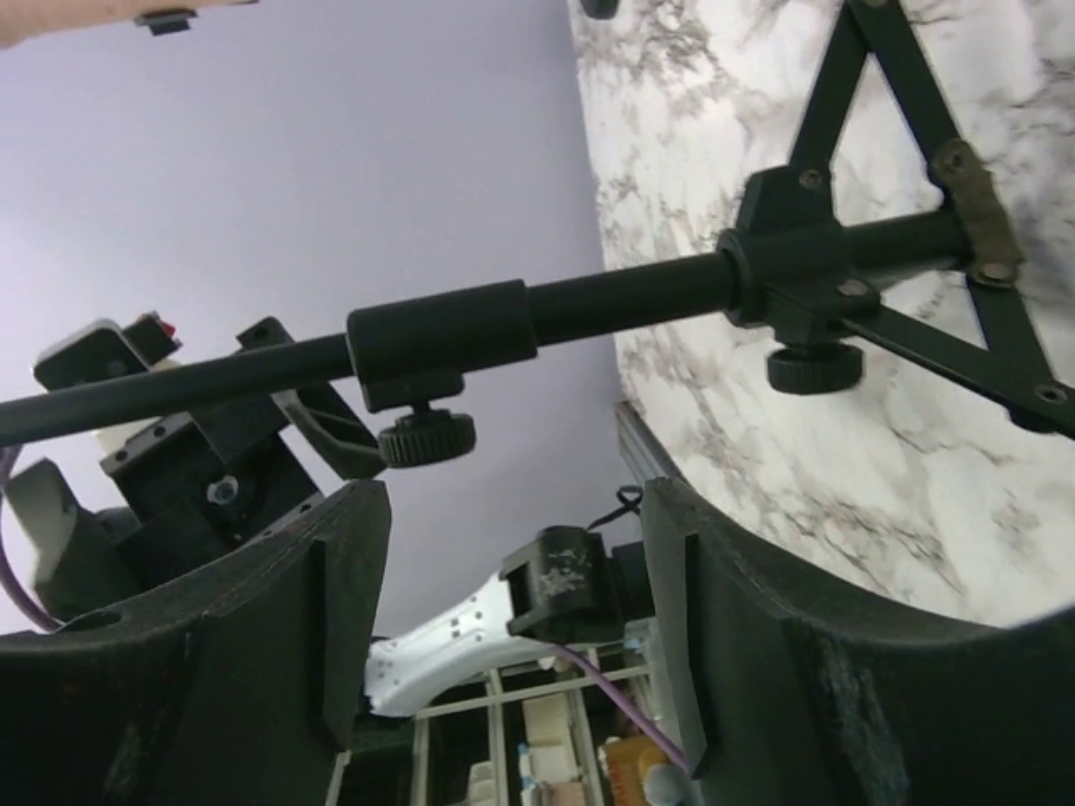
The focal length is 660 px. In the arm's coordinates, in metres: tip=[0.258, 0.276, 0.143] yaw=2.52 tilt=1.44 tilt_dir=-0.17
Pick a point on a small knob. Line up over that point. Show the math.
Small knob: at (827, 368)
Where the gripper would land: (1060, 409)
Error right in the picture ≈ -0.016 m
Error up in the picture ≈ 0.007 m
Picture right, in the arm's axes = (cos(yaw), sin(yaw)) = (cos(2.52), sin(2.52)) = (-0.813, 0.582)
Picture up, in the arm's axes = (-sin(yaw), cos(yaw)) = (-0.582, -0.813)
Move = error right × picture right + error up × picture up = -0.016 × (-0.813, 0.582) + 0.007 × (-0.582, -0.813) = (0.009, -0.015) m
New position = tip + move = (0.258, 0.276) + (0.009, -0.015) = (0.267, 0.261) m
Distance to move = √(0.009² + (-0.015)²) = 0.017 m
Lined up before moving (within 0.02 m)? 0.017 < 0.02, so yes
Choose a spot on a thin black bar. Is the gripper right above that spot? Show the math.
Thin black bar: at (823, 121)
Where the gripper would land: (1060, 409)
Error right in the picture ≈ -0.069 m
Error up in the picture ≈ 0.024 m
Picture right, in the arm's axes = (cos(yaw), sin(yaw)) = (cos(2.52), sin(2.52)) = (-0.813, 0.582)
Picture up, in the arm's axes = (-sin(yaw), cos(yaw)) = (-0.582, -0.813)
Move = error right × picture right + error up × picture up = -0.069 × (-0.813, 0.582) + 0.024 × (-0.582, -0.813) = (0.042, -0.060) m
New position = tip + move = (0.258, 0.276) + (0.042, -0.060) = (0.300, 0.216) m
Distance to move = √(0.042² + (-0.060)²) = 0.073 m
Lined up (within 0.02 m)? 0.073 ≥ 0.02, so no
